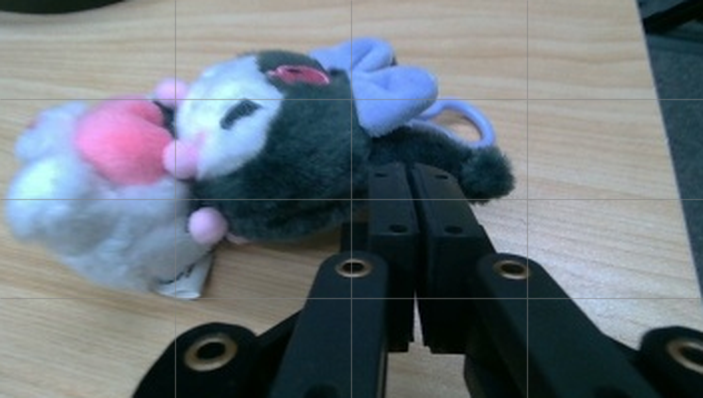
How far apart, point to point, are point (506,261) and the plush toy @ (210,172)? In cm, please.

Around 8.2 cm.

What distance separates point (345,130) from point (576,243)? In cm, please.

They're about 8.6 cm apart.

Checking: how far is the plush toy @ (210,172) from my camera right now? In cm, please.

12.0 cm, roughly.

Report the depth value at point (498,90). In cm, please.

Estimated at 18.0 cm.

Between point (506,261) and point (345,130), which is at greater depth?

Point (345,130) is the farther one.

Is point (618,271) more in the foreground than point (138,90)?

yep

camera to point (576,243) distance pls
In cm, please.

14.0 cm.

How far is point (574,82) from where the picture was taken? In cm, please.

I'd estimate 17.9 cm.

